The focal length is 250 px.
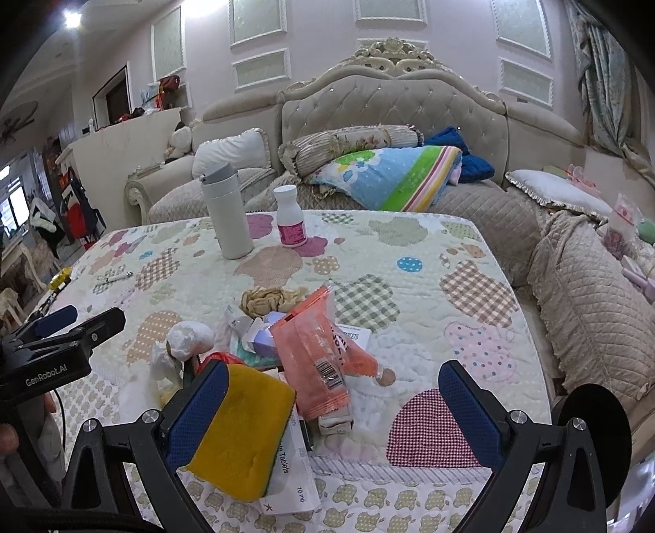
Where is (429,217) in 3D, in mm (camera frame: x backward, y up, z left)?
(-513, 163, -221)

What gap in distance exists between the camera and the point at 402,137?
1.009 meters

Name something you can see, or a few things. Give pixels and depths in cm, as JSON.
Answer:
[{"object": "orange plastic pouch", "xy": [315, 353], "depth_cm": 20.3}, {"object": "yellow sponge", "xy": [246, 427], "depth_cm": 15.1}, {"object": "beige crumpled wad", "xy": [266, 299], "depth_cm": 29.9}]

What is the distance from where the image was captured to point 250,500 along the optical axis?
12.6cm

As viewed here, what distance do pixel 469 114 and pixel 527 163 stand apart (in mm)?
527

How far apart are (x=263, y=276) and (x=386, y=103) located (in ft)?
4.418

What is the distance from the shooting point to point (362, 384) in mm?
242

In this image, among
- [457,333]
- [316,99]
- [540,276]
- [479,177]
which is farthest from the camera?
[316,99]

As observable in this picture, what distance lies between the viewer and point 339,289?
355 mm

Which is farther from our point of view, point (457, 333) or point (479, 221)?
point (479, 221)

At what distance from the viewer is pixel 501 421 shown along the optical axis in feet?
0.199

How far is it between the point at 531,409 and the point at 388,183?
907 mm

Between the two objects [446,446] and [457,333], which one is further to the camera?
[457,333]

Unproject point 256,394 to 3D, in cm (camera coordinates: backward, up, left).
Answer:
(-16.6, -7.4, 5.2)

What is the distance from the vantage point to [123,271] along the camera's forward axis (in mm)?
467

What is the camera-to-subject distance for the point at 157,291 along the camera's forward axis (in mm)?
388

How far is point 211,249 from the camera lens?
0.481m

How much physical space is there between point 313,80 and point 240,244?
1.569 m
